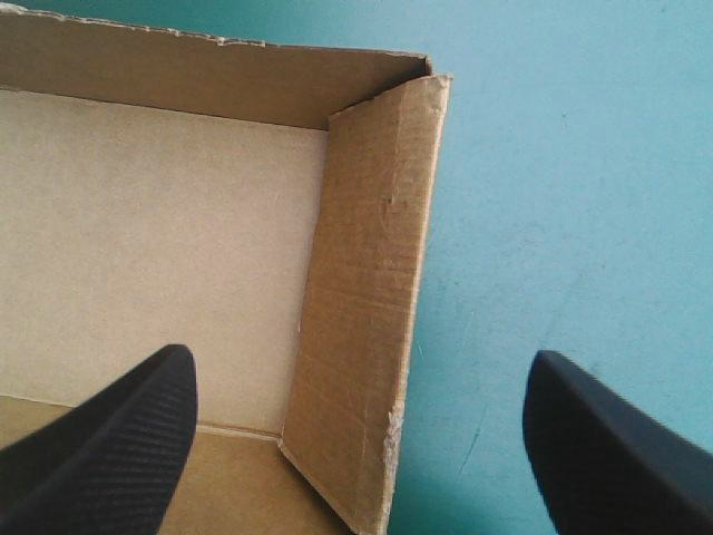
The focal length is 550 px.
With the gripper as reference, the box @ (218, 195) sits to the left.
